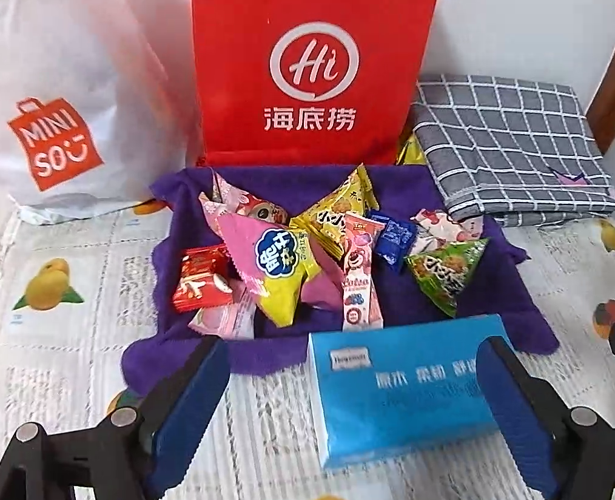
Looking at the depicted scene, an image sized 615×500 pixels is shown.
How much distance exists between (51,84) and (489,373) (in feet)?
1.181

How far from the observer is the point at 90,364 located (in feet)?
0.908

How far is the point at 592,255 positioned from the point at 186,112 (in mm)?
549

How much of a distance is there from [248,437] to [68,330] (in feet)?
0.638

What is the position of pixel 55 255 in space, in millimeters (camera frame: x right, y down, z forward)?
(-280, 8, 344)

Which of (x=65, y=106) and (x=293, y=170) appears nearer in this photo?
(x=65, y=106)

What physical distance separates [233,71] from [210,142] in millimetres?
88

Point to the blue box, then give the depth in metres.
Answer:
[409, 385], 0.228 metres

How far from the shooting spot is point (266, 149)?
15.68 inches

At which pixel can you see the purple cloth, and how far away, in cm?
[487, 300], 33.1 cm

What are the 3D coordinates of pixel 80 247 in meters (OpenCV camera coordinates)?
(-0.249, -0.001, 0.354)

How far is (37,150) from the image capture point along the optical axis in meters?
0.299

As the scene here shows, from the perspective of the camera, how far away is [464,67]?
462 millimetres

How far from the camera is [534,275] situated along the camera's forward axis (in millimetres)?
368

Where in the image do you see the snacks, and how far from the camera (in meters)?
(327, 241), 0.359 meters

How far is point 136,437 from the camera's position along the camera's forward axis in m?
0.071

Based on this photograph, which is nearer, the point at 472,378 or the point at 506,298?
the point at 472,378

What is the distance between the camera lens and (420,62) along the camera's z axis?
332mm

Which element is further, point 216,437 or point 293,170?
point 293,170

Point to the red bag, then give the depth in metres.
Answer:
(318, 57), 0.315 metres

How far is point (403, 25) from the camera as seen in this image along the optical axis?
0.297 metres
